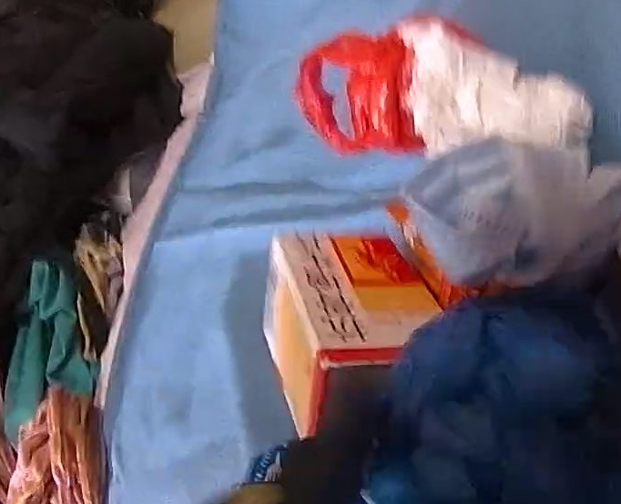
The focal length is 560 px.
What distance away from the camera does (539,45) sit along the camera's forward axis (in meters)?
0.207

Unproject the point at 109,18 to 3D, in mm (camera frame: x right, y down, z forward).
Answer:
(-352, -361, 808)

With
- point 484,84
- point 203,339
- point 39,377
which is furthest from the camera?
point 39,377

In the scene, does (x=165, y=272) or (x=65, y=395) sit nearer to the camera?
(x=165, y=272)

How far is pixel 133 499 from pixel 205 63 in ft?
1.791

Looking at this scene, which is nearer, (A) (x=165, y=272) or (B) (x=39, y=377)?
(A) (x=165, y=272)

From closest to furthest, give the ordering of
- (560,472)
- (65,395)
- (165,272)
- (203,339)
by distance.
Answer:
1. (560,472)
2. (203,339)
3. (165,272)
4. (65,395)

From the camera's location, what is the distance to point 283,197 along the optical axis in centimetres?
33.0

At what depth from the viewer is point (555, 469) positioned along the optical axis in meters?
0.092

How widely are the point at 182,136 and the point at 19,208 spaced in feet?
0.764

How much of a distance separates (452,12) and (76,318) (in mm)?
509

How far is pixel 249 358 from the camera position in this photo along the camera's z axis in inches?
11.05

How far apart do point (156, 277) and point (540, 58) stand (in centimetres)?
35.0

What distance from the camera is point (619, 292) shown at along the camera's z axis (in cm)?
12.9

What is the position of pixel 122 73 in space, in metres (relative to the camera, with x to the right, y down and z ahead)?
(-0.268, -0.230, 0.696)

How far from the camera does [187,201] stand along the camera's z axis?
1.547 feet

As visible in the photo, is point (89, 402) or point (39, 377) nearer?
point (89, 402)

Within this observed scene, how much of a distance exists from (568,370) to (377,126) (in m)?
0.139

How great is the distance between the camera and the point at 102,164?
68.8 centimetres

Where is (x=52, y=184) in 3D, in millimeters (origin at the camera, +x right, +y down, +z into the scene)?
(-332, -78, 641)

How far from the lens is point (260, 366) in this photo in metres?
0.269

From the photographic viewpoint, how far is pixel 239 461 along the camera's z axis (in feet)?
0.831

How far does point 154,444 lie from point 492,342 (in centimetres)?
30.7
